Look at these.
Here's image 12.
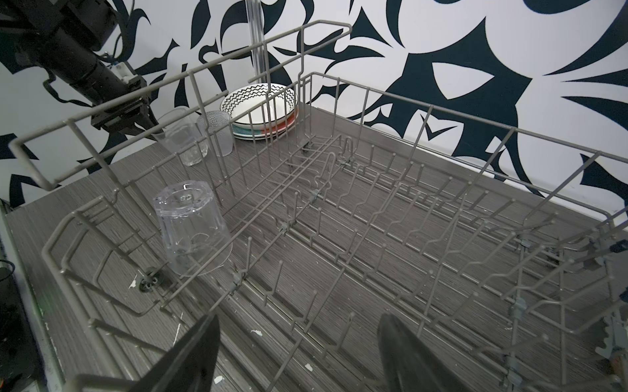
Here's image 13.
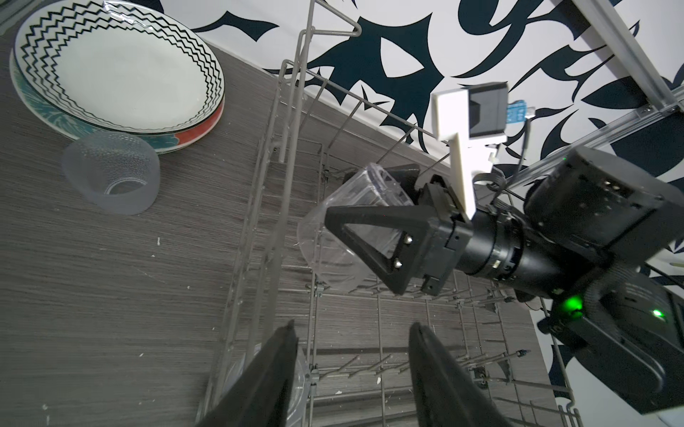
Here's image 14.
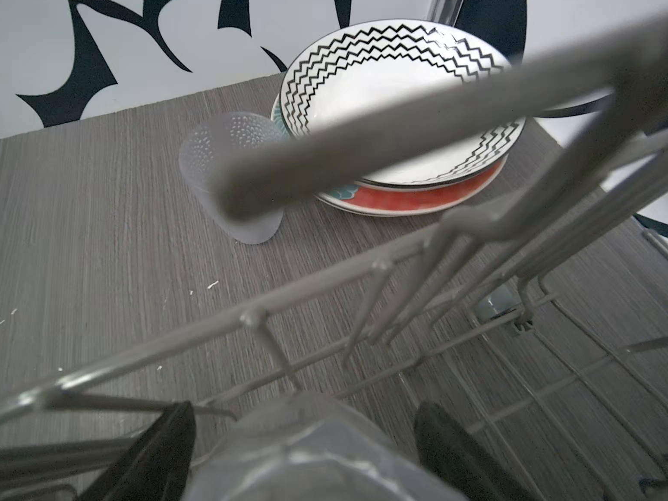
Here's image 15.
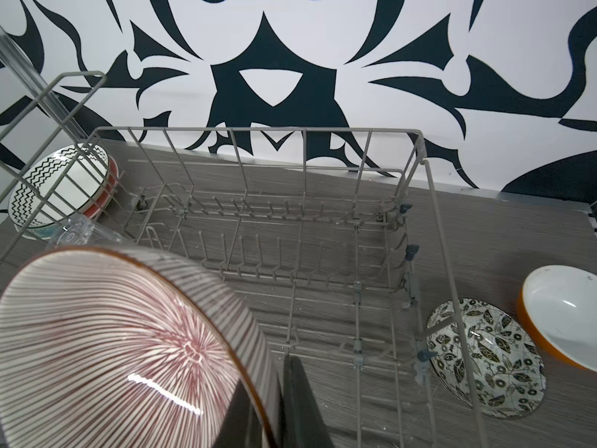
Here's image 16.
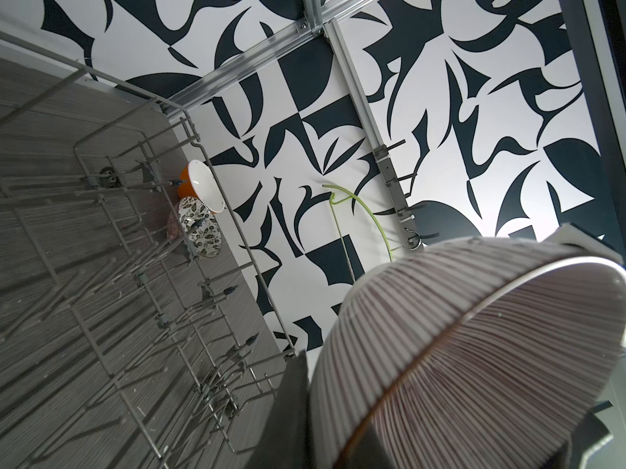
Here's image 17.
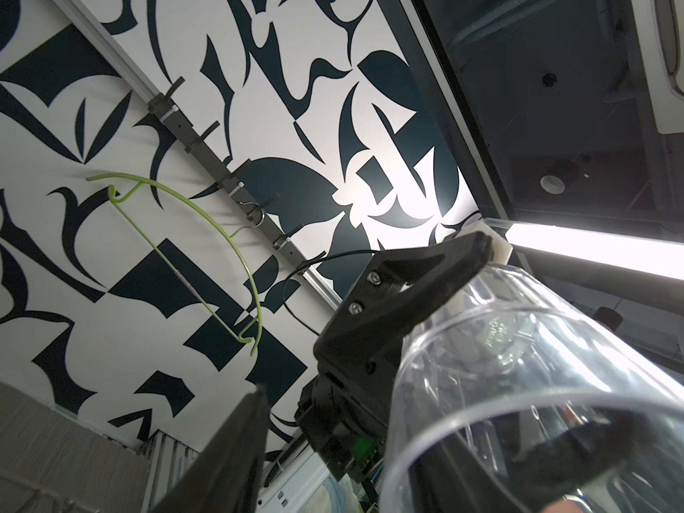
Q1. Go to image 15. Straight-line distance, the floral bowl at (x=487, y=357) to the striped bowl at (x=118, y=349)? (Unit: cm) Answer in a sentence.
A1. As the crow flies, the floral bowl at (x=487, y=357) to the striped bowl at (x=118, y=349) is 40 centimetres.

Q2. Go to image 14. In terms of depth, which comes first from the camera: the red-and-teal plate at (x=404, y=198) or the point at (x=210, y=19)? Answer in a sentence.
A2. From the camera's viewpoint, the closer of the red-and-teal plate at (x=404, y=198) and the point at (x=210, y=19) is the red-and-teal plate at (x=404, y=198).

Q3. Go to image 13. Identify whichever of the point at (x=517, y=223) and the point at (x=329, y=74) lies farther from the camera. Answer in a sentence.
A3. Of the two, the point at (x=517, y=223) and the point at (x=329, y=74), the farther is the point at (x=329, y=74).

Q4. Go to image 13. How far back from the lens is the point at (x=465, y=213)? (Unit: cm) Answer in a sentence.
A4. The distance from the camera to the point at (x=465, y=213) is 18 centimetres.

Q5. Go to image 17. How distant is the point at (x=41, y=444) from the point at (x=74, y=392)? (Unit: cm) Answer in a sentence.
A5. The point at (x=74, y=392) and the point at (x=41, y=444) sit about 13 centimetres from each other.

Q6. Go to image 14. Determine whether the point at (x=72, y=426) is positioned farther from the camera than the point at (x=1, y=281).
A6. nope

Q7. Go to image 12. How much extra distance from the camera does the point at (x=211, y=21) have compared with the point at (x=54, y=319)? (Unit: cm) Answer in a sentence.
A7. Subtracting the depth of the point at (x=54, y=319) from that of the point at (x=211, y=21) gives 32 centimetres.

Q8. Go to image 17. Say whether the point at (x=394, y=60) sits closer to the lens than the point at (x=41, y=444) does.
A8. nope

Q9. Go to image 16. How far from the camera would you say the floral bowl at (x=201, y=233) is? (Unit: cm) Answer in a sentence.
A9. The z-distance from the camera to the floral bowl at (x=201, y=233) is 51 centimetres.

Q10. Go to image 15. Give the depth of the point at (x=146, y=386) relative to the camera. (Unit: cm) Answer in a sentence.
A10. In camera coordinates, the point at (x=146, y=386) has a depth of 11 centimetres.

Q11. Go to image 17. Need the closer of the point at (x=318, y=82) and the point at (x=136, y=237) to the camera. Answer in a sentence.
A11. Out of the point at (x=318, y=82) and the point at (x=136, y=237), closest to the camera is the point at (x=136, y=237).

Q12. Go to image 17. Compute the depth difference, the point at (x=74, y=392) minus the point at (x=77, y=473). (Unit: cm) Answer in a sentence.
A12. The point at (x=74, y=392) is farther from the camera than the point at (x=77, y=473) by 10 centimetres.

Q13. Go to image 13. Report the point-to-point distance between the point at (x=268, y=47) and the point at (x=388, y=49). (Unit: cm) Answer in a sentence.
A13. The direct distance between the point at (x=268, y=47) and the point at (x=388, y=49) works out to 25 centimetres.

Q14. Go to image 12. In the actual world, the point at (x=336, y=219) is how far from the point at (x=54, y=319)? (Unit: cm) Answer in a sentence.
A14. The direct distance between the point at (x=336, y=219) and the point at (x=54, y=319) works out to 43 centimetres.

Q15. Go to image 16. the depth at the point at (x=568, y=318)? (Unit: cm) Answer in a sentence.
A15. The range from the camera to the point at (x=568, y=318) is 10 centimetres.

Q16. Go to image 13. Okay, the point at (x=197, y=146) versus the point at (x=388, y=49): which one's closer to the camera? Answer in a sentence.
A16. For the point at (x=197, y=146) versus the point at (x=388, y=49), closer to the camera is the point at (x=197, y=146).

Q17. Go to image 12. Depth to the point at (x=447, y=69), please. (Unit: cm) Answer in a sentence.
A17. The distance from the camera to the point at (x=447, y=69) comes out to 49 centimetres.

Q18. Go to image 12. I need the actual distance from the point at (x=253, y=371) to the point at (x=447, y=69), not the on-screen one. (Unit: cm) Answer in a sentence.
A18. Measured in 3D, the distance from the point at (x=253, y=371) to the point at (x=447, y=69) is 62 centimetres.

